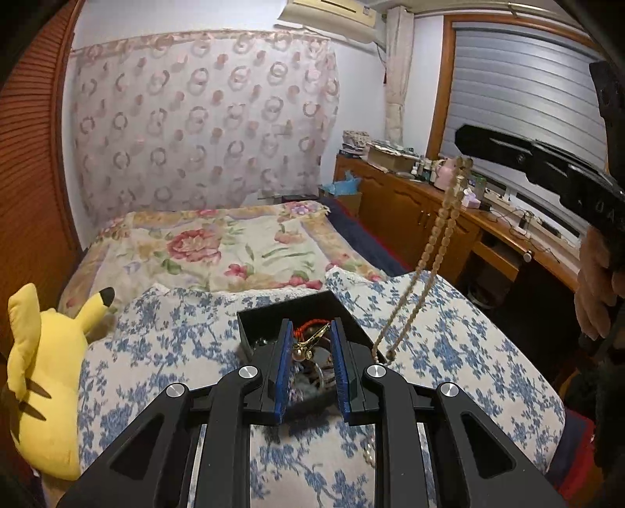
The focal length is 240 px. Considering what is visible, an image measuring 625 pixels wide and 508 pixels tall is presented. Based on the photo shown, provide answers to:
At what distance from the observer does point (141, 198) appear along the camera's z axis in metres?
1.549

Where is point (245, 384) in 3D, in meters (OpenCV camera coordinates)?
(-0.022, 0.039, 0.071)

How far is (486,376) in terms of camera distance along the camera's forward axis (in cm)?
27.3

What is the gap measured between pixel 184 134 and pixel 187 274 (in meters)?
1.345

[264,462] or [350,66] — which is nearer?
[264,462]

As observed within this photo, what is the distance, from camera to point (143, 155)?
1.380 metres

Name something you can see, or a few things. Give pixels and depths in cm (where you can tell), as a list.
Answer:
- long beige bead necklace [431, 239]
- flowered bedspread [218, 242]: 102.4 cm
- yellow plush toy [43, 371]
- blue-flowered cloth [172, 351]: 26.4 cm
- wooden cabinet [422, 211]: 144.3 cm
- gold earring [304, 346]

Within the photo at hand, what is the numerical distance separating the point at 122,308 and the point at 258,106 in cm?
176.3

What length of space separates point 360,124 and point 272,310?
233.8 centimetres

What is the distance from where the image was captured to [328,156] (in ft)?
7.016

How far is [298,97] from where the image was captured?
1668 mm

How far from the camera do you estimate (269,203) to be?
7.051 ft

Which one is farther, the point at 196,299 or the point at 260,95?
the point at 260,95

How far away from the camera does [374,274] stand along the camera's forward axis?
0.947 metres

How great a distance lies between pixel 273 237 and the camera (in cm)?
112.1

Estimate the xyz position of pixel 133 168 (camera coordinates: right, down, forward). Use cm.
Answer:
(-141.1, -76.6, 138.6)

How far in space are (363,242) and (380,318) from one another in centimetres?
84.3
